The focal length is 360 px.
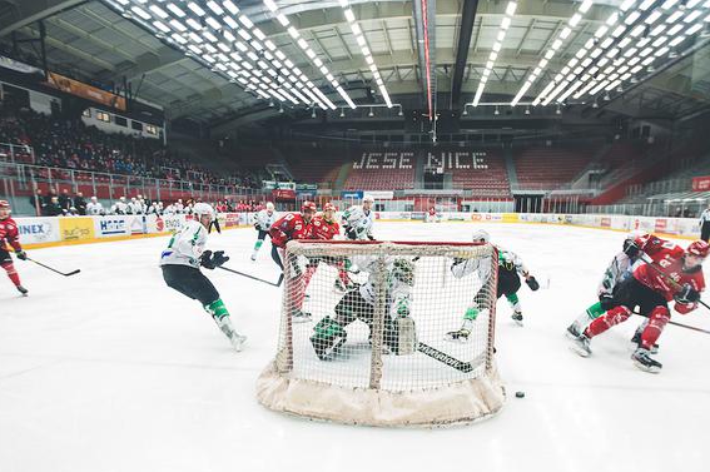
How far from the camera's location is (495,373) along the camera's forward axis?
252 centimetres

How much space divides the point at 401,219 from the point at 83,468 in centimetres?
2573

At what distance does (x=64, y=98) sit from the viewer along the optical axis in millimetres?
21544

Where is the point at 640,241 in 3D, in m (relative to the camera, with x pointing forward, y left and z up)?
(3.11, -2.66, -0.05)

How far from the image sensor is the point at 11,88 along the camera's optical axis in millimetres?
19629

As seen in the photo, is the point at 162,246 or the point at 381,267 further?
the point at 162,246

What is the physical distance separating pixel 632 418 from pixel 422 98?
2913cm

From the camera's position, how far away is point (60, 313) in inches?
186

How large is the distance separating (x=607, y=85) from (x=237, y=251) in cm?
2297

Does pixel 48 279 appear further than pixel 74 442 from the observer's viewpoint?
Yes

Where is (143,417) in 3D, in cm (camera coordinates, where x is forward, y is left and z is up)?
(234, 133, -115)

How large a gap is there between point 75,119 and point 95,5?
882 cm

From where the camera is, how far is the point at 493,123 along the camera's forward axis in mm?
34147

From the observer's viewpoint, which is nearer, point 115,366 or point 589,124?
point 115,366

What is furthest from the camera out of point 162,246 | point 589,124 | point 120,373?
point 589,124

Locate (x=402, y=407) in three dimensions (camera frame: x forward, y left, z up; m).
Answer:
(2.16, -0.30, -1.06)

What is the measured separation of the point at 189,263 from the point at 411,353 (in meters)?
2.24

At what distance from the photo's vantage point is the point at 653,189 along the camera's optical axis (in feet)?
74.6

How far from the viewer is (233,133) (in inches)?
1542

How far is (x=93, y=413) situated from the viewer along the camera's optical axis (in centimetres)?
241

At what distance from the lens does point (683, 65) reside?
63.7ft

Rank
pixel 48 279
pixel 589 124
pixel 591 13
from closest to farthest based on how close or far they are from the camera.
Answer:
pixel 48 279
pixel 591 13
pixel 589 124

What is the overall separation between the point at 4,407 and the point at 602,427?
152 inches
